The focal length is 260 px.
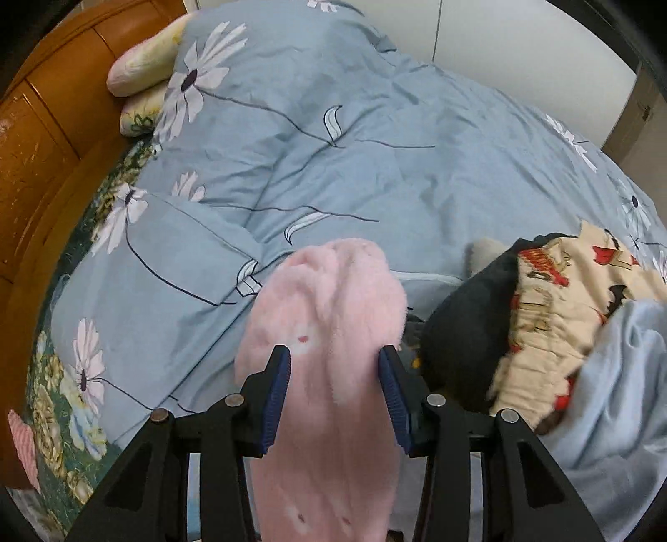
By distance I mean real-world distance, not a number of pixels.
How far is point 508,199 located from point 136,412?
632mm

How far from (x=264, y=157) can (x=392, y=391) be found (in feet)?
1.009

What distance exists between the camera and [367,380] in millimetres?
110

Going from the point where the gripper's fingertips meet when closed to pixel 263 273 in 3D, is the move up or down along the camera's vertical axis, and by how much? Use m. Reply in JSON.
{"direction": "up", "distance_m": 0.050}

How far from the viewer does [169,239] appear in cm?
30.7

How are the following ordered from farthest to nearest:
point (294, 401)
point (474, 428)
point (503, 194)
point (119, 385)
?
point (503, 194), point (119, 385), point (294, 401), point (474, 428)

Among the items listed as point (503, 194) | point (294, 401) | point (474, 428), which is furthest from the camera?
point (503, 194)

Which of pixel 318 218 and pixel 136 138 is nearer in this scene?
pixel 318 218

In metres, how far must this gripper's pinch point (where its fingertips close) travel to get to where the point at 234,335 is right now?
0.184

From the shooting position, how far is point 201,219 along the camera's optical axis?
30.9 centimetres

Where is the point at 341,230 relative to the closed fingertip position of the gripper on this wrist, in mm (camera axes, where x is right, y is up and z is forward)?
(12, 105, 189)

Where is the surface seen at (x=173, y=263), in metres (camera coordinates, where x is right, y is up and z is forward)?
(-0.209, 0.029, 0.298)

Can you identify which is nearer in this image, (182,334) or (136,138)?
(182,334)

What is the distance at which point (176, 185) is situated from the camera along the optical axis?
313mm

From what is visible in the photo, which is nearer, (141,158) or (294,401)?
(294,401)

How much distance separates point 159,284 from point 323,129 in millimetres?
305

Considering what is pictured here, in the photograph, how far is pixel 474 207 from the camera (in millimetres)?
335

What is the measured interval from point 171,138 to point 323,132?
0.826 ft

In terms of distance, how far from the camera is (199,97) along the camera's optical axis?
0.277 metres

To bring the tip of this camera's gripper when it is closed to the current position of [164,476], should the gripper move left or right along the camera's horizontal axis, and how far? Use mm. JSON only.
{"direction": "left", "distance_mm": 45}

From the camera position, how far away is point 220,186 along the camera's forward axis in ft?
0.985

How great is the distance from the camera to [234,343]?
0.894 ft

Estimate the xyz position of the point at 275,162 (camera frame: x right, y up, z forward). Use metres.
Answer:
(-0.072, 0.159, 0.303)

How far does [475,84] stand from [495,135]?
24.0 centimetres

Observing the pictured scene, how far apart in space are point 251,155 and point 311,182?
0.086 meters

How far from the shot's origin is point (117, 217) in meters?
0.336

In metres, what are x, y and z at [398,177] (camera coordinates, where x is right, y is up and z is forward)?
(0.095, 0.151, 0.333)
